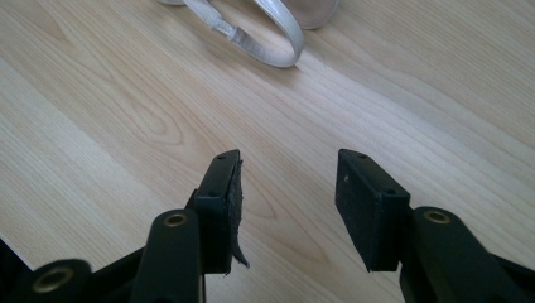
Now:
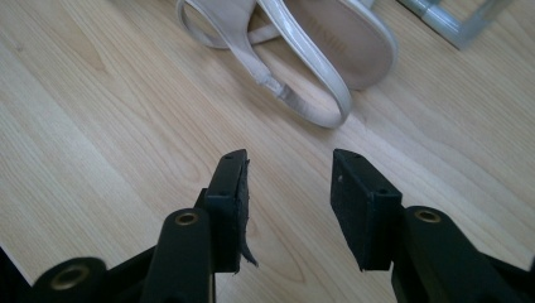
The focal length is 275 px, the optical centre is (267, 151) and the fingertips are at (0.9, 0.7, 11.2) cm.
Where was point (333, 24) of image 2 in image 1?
out of view
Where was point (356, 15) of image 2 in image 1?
out of view
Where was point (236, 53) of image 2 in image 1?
[188, 3]
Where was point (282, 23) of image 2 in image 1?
out of view
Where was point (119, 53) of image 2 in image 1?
[77, 21]
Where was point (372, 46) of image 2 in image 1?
out of view
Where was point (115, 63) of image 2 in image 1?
[74, 31]
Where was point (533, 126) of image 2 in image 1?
[487, 46]
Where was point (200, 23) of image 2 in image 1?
out of view
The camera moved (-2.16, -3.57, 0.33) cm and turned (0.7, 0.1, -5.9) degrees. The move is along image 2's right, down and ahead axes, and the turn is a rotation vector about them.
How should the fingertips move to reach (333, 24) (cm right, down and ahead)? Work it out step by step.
Match in image 1: out of view, so can't triangulate
Depth by eye ≈ 15.3 cm
Right of the camera = (x - centre x) × depth / focal length = (333 - 267) × 15.3 / 275 = 3.7 cm
Down from the camera = (y - centre y) × depth / focal length = (24 - 151) × 15.3 / 275 = -7.1 cm
From the fingertips = (right, down, depth) - fingertips = (3.7, -7.1, 15.3) - (0.9, 0.7, 11.2) = (2.8, -7.8, 4.1) cm
Between the fingers? no
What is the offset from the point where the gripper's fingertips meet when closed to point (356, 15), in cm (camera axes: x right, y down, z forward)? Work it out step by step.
Match in image 1: out of view, so can't triangulate
Depth by eye ≈ 14.4 cm
Right of the camera = (x - centre x) × depth / focal length = (356 - 267) × 14.4 / 275 = 4.7 cm
Down from the camera = (y - centre y) × depth / focal length = (15 - 151) × 14.4 / 275 = -7.1 cm
From the fingertips = (right, down, depth) - fingertips = (4.7, -7.1, 14.4) - (0.9, 0.7, 11.2) = (3.8, -7.8, 3.2) cm
Between the fingers? no
